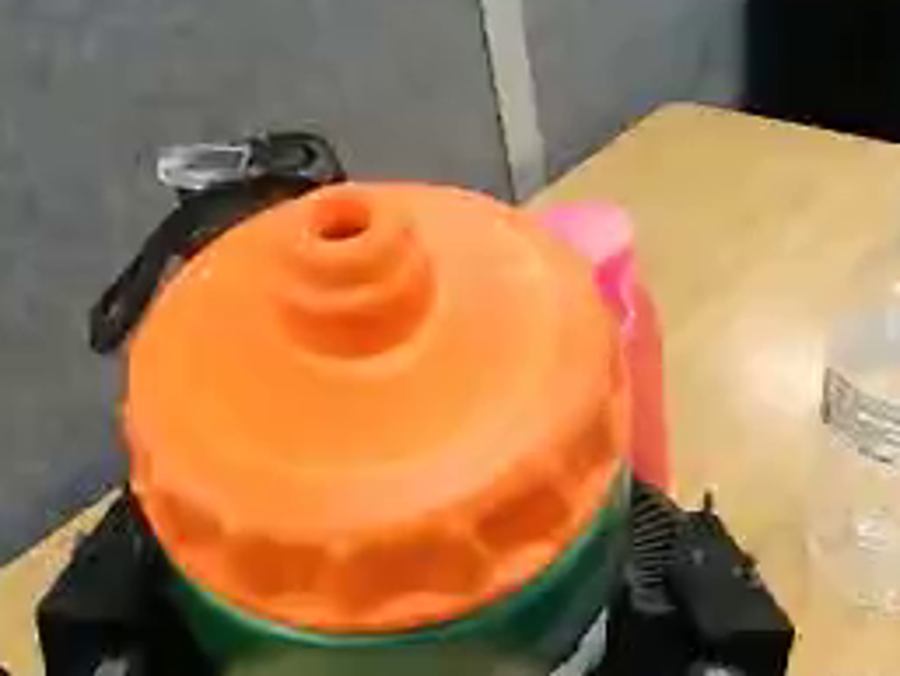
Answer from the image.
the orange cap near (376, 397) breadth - 6.1 cm.
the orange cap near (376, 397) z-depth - 9.4 cm.
